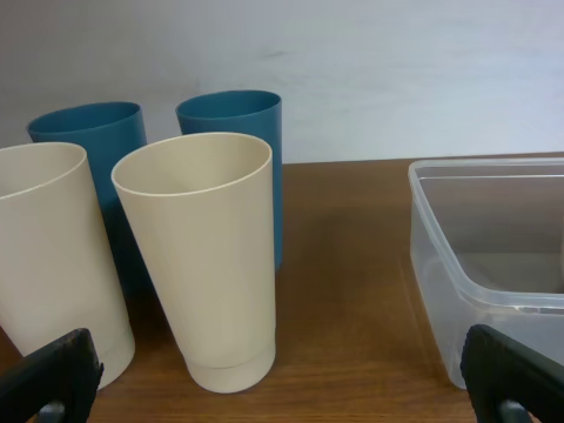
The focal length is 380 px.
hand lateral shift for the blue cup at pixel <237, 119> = 3 cm left
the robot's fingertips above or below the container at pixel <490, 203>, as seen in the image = below
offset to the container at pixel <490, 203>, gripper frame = 20 cm right, 8 cm down and 26 cm forward
